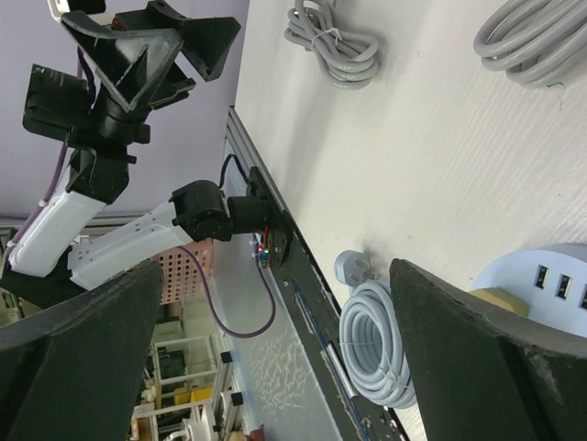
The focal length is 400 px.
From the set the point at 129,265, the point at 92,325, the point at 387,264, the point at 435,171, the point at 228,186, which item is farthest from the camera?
the point at 228,186

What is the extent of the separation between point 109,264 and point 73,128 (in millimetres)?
233

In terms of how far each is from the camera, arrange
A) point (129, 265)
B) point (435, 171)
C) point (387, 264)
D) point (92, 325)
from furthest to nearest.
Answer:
point (129, 265)
point (387, 264)
point (435, 171)
point (92, 325)

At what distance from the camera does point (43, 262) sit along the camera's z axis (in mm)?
528

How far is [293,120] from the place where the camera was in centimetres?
56.1

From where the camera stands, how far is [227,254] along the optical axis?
942mm

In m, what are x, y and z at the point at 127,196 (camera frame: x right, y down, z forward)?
(-0.391, -0.057, 0.914)

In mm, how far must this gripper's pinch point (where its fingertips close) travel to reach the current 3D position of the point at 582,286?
156

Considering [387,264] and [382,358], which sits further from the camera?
[387,264]

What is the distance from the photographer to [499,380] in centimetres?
7.7

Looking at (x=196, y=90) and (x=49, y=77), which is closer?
(x=49, y=77)

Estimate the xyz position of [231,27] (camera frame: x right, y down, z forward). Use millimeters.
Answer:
(-56, -175, 357)

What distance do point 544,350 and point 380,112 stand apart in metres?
0.339

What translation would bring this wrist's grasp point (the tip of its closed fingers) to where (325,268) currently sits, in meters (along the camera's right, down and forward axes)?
(0.047, 0.043, 0.354)

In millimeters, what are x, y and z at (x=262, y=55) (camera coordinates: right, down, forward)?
(-52, -274, 657)

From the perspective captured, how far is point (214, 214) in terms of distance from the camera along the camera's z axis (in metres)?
0.578

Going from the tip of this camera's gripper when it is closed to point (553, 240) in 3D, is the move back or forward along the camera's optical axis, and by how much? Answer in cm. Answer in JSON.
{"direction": "forward", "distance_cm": 8.8}

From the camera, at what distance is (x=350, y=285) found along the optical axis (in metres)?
0.400

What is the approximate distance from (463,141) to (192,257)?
814mm

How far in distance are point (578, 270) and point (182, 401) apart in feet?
16.537

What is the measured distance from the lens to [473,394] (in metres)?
0.087

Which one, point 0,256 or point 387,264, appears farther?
point 0,256

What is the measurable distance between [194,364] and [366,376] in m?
5.306

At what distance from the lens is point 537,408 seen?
66mm

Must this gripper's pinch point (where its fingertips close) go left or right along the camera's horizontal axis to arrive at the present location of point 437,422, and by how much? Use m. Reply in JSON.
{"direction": "right", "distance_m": 0.046}

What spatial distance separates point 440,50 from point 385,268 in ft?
0.640

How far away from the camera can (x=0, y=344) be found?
69 mm
